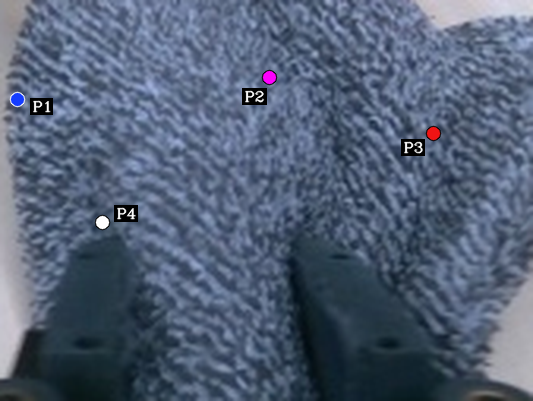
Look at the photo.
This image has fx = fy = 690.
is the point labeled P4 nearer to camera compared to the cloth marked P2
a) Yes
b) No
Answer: a)
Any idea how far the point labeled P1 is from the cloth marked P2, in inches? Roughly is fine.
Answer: 2 inches
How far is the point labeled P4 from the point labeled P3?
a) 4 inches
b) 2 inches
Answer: b)
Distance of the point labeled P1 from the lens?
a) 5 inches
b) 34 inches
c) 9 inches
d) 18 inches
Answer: a)
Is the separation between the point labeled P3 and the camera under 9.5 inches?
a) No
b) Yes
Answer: b)
